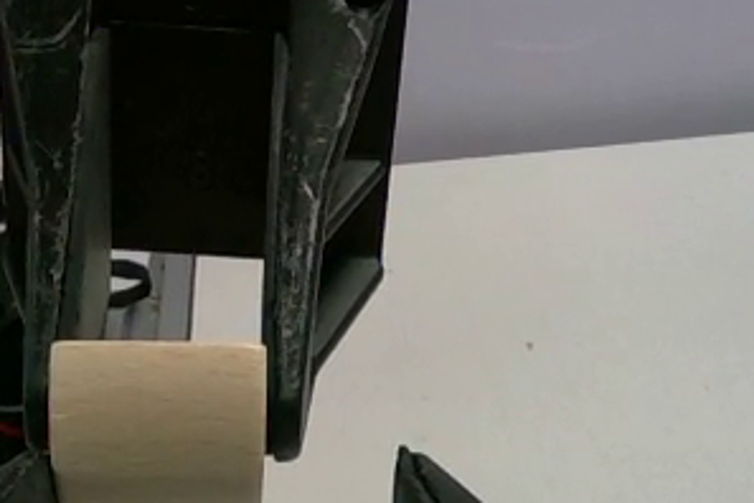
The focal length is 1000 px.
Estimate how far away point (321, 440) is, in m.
0.552
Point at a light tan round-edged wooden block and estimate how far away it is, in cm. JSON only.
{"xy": [156, 420], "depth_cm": 14.0}
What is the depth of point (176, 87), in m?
0.204
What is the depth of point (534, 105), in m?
0.826
